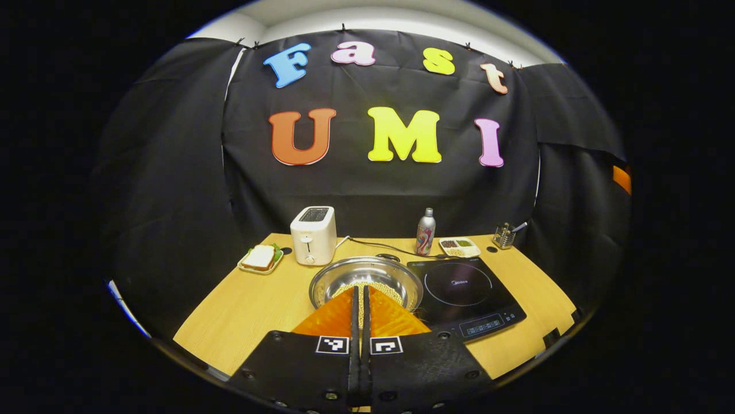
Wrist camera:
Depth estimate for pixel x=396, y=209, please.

33 inches

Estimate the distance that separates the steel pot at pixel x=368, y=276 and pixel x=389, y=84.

35 inches

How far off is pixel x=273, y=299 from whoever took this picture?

15 inches

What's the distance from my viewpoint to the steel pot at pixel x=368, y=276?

19 inches

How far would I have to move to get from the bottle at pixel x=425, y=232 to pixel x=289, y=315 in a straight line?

19 inches

